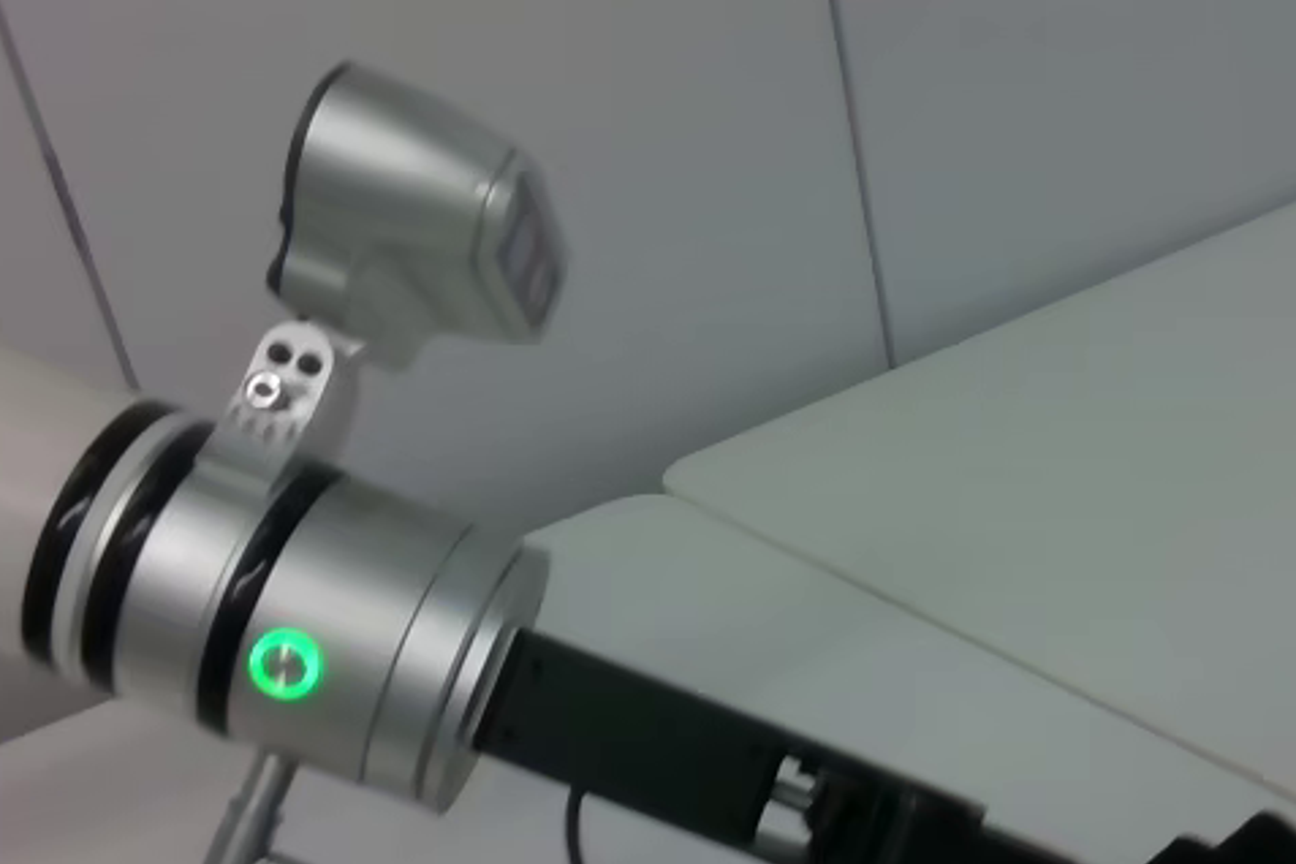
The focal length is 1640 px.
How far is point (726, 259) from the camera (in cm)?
90.4
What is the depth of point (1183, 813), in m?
0.518
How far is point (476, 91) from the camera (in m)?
0.813
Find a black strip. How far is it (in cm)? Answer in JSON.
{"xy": [137, 419], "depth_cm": 33.0}
